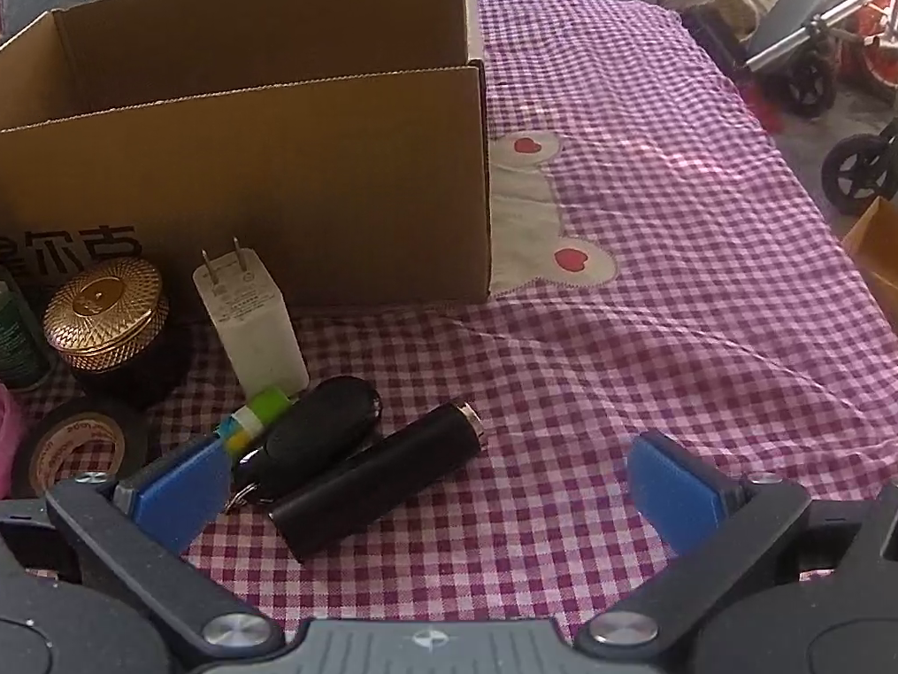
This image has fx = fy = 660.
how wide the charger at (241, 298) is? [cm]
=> It measures about 2.5 centimetres.
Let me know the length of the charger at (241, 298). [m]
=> I'd say 0.057 metres.
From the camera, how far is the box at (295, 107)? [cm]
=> Depth: 21.7 centimetres.
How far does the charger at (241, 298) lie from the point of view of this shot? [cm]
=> Its depth is about 22.8 centimetres.
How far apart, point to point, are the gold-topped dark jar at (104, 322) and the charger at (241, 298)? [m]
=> My estimate is 0.057 metres.
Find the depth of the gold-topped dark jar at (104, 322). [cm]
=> That's 22.9 centimetres.
